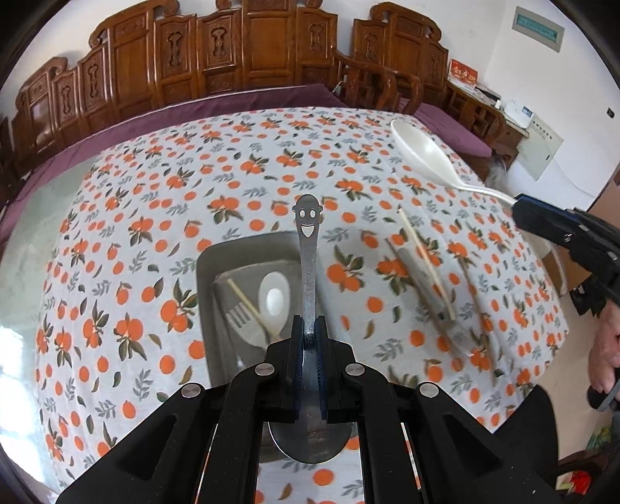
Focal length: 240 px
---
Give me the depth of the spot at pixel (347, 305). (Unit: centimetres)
The spot at pixel (347, 305) sits about 27.1 centimeters away.
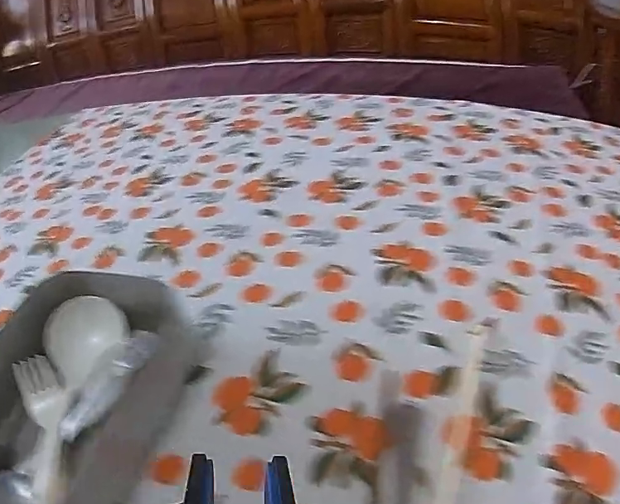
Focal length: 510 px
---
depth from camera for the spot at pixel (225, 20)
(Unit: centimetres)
The depth is 132.6 centimeters.
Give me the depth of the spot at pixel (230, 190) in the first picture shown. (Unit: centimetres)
The spot at pixel (230, 190) in the first picture shown sits about 35.2 centimeters away.
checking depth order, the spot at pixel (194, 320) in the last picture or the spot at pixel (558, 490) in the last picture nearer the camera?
Closer: the spot at pixel (558, 490) in the last picture
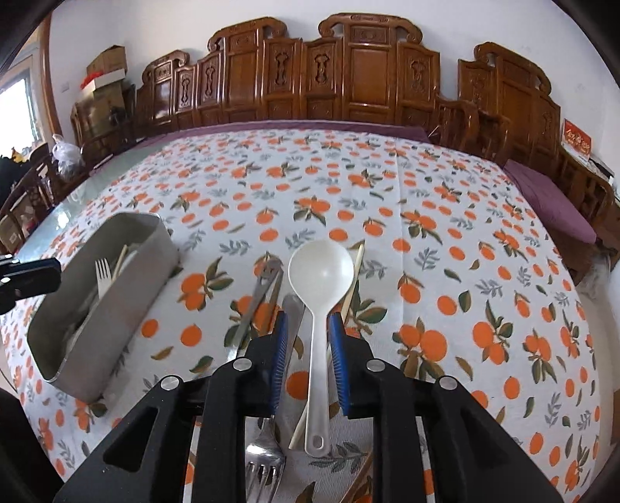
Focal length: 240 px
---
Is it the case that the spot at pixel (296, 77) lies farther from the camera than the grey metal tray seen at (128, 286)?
yes
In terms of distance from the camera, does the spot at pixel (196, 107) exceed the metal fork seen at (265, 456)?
yes
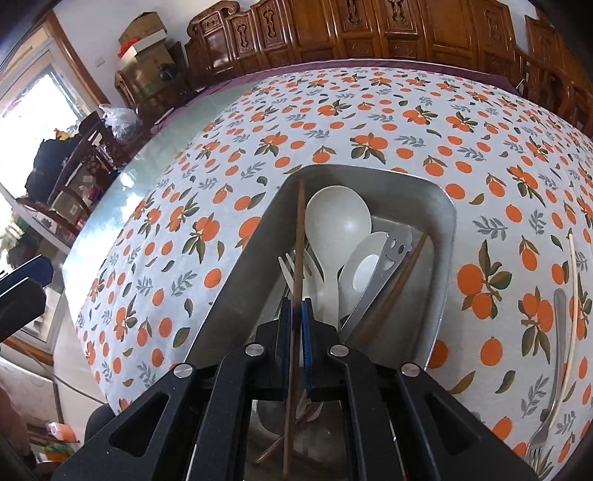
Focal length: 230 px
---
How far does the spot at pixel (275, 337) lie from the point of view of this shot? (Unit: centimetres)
9.0 centimeters, roughly.
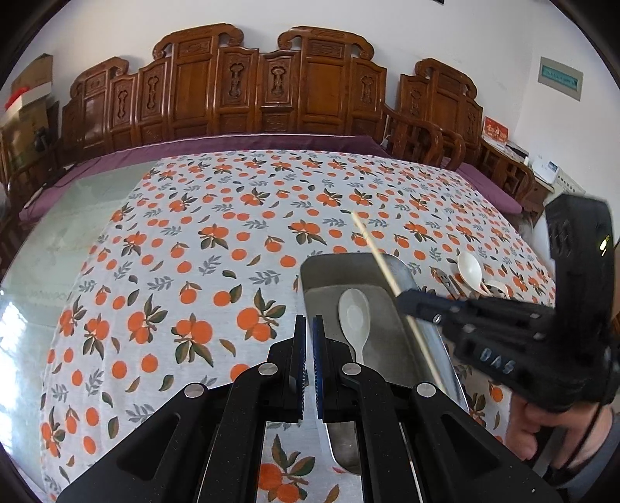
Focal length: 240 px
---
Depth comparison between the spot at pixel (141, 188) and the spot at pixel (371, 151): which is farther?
The spot at pixel (371, 151) is farther.
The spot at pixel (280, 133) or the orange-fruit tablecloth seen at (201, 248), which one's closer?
The orange-fruit tablecloth seen at (201, 248), I think.
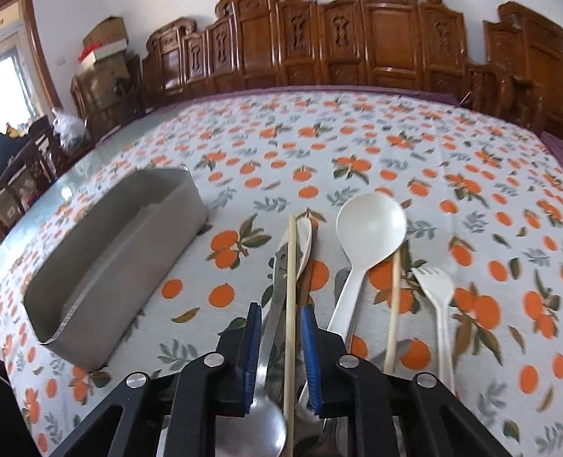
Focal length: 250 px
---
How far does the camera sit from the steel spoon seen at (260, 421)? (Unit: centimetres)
Approximately 10.8 centimeters.
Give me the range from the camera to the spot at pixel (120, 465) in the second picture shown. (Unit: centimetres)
Roughly 24.0 centimeters from the viewpoint.
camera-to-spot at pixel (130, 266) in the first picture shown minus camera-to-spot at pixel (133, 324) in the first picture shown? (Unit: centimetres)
Roughly 4.0 centimeters farther from the camera.
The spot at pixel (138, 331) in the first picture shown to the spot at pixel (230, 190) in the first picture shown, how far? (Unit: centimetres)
roughly 24.8 centimeters
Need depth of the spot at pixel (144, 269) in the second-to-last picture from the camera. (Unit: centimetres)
27.4 centimeters or so.
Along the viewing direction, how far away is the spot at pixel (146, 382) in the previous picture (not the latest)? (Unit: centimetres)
It's roughly 17.5 centimeters from the lens.
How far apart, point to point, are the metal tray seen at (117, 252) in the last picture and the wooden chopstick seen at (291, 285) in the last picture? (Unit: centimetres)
Around 13.0 centimeters.
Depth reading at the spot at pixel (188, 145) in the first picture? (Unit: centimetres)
The spot at pixel (188, 145) in the first picture sits about 42.3 centimeters away.
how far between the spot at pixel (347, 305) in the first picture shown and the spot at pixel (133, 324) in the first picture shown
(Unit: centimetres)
Around 26.2 centimeters.
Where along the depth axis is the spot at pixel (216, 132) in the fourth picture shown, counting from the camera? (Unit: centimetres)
Depth: 40.5 centimeters.
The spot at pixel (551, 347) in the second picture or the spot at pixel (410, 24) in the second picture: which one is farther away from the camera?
I'd go with the spot at pixel (410, 24) in the second picture.
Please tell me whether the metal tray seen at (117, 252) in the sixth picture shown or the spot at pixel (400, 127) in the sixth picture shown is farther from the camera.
The spot at pixel (400, 127) in the sixth picture shown is the more distant one.
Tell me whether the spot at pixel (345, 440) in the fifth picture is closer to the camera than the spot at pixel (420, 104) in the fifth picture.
yes
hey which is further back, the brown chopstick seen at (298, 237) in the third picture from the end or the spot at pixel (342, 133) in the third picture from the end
The spot at pixel (342, 133) in the third picture from the end is further.
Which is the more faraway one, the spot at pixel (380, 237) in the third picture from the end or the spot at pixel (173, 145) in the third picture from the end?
The spot at pixel (173, 145) in the third picture from the end is deeper.
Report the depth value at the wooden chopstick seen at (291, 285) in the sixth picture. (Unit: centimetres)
Roughly 17.0 centimeters.
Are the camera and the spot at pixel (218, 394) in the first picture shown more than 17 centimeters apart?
no
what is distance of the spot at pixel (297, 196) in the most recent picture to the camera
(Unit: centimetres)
Looks like 25.9 centimeters.
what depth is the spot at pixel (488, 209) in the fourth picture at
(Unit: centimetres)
That's 15.7 centimeters.
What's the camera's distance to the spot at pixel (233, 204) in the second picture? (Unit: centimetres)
I'd estimate 48.6 centimeters.
